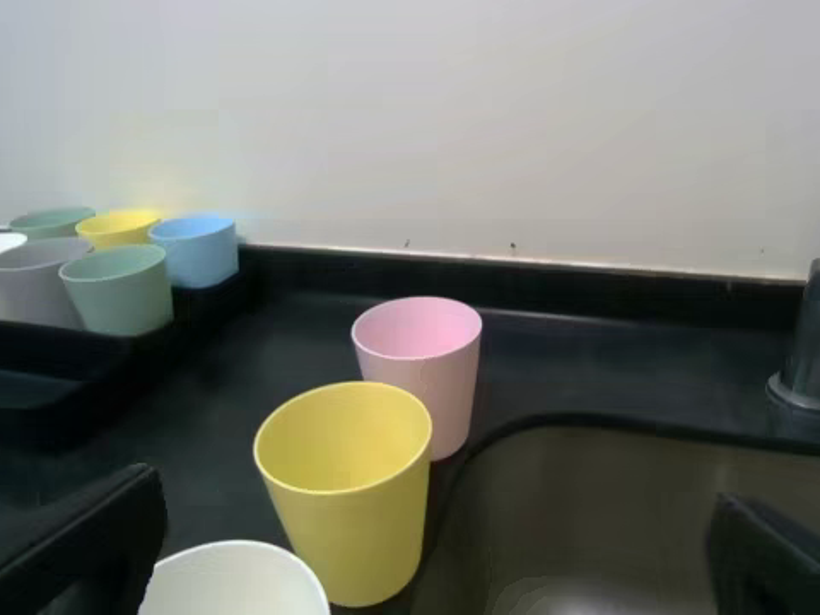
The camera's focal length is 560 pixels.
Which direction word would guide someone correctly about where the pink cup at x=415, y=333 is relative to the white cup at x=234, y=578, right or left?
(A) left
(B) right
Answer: (B) right
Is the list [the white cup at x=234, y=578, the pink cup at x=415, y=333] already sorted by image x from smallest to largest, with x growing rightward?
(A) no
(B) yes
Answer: (B) yes
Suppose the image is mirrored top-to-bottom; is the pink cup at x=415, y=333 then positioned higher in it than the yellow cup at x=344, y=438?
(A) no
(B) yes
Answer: (A) no
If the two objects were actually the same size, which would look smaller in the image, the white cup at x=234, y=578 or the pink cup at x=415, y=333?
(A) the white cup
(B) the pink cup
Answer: (B) the pink cup
